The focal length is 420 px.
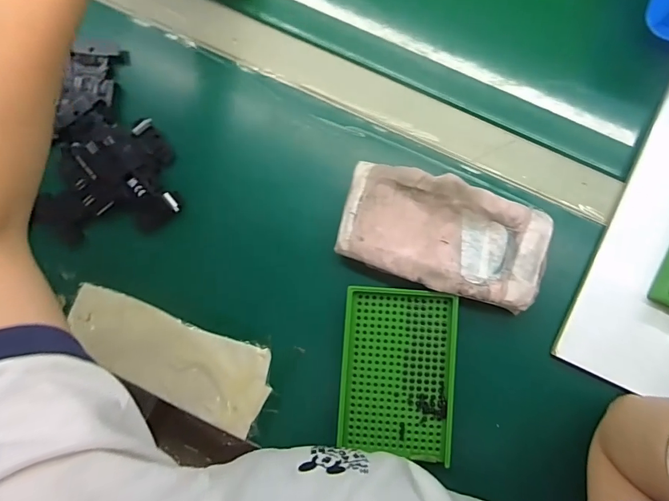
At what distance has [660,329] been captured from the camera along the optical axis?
311 mm

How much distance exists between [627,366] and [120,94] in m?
0.50

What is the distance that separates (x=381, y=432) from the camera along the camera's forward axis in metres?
0.34

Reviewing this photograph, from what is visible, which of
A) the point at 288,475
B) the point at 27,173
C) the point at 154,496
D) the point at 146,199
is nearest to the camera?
the point at 154,496

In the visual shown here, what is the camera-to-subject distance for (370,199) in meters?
0.34

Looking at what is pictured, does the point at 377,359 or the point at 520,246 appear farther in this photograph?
the point at 377,359

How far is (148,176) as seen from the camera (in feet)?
1.28

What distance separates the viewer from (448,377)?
13.08 inches

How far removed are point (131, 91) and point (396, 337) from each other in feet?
1.08

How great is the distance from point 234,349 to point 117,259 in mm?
139

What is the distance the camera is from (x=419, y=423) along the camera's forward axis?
340 mm

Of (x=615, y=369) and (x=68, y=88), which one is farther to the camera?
(x=68, y=88)

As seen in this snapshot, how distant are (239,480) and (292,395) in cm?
12.2

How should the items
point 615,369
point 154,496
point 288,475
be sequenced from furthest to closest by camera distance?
point 615,369, point 288,475, point 154,496

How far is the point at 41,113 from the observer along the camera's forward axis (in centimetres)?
29.3

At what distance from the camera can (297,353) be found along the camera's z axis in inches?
14.68

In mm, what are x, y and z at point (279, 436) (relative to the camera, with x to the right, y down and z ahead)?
(-44, 160, 375)

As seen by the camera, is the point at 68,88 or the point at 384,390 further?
the point at 68,88

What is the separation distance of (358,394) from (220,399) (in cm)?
12.2

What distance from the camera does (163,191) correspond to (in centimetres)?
39.2

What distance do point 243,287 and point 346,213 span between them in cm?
12.0

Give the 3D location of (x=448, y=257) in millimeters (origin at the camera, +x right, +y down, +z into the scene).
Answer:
(96, 6, 337)

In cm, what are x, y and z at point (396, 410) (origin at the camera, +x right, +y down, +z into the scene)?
(5.3, 13.2, 34.5)
